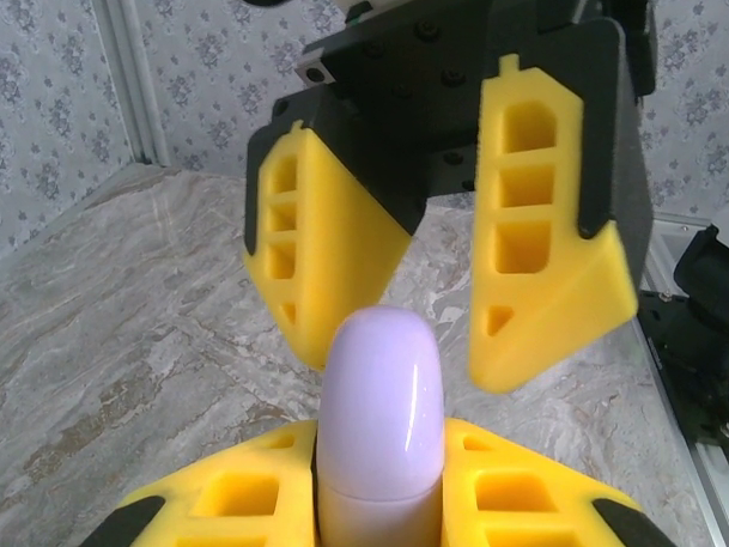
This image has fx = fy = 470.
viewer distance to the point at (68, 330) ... 18.3 inches
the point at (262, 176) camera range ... 5.3 inches
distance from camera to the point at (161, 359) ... 17.5 inches
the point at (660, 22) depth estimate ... 22.4 inches
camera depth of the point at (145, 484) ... 13.8 inches
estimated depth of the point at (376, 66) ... 5.0 inches
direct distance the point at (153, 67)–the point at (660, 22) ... 28.0 inches
